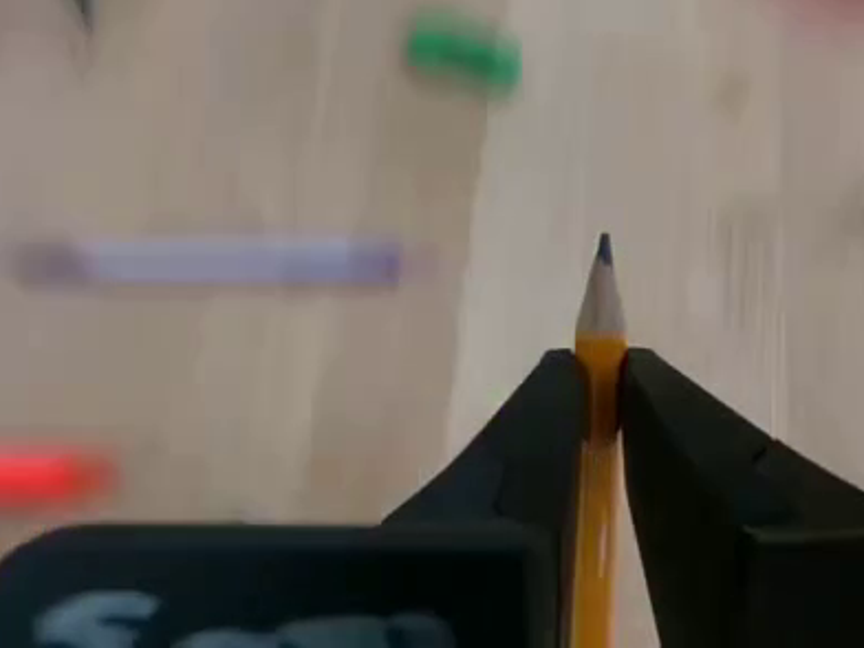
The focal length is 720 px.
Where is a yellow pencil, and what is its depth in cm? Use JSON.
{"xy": [598, 320], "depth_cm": 10.3}
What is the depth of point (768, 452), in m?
0.072
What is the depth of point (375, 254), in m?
0.272
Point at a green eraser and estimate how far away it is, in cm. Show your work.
Location: (457, 49)
Edges: (408, 33), (520, 67)
Apparent size = √((520 − 408)² + (67 − 33)²) = 117 px
Actual size ≈ 5.0 cm
Distance from the camera = focal length × actual size ÷ apparent size = 720 × 5.0 ÷ 117 = 30.8 cm
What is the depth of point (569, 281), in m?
0.288
